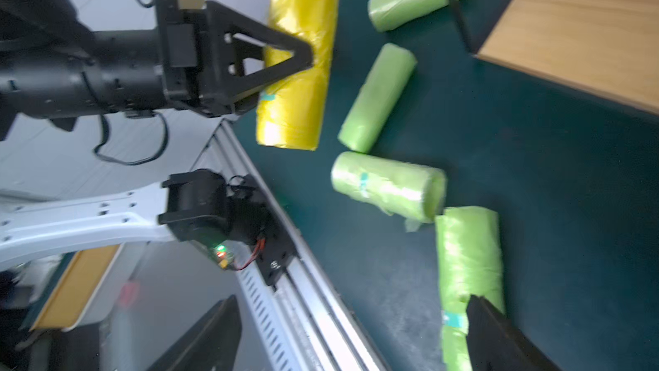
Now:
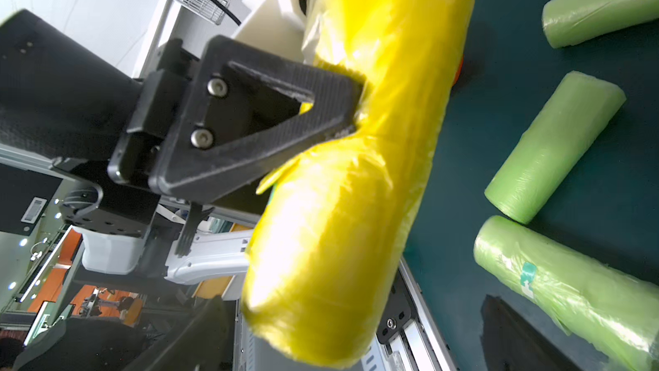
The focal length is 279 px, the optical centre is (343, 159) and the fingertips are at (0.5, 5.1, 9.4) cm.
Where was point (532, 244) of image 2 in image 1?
[366, 161]
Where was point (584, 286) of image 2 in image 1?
[392, 175]
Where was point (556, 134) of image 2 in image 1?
[379, 87]
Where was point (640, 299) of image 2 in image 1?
[417, 172]
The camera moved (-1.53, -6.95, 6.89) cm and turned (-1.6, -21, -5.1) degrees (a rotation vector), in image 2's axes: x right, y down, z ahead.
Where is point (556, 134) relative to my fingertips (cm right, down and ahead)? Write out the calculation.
Same point in image 1: (379, 87)
Lens distortion: small, but non-square pixels can throw off triangulation
Estimated depth ≈ 26.4 cm
Right of the camera ≈ 20.2 cm
Down from the camera ≈ -2.2 cm
From the fingertips = (right, down, depth) - fingertips = (20.2, -2.2, 26.4) - (0.5, 5.1, 9.4) = (19.7, -7.3, 17.0) cm
Would the fingertips close on that exact spot? no
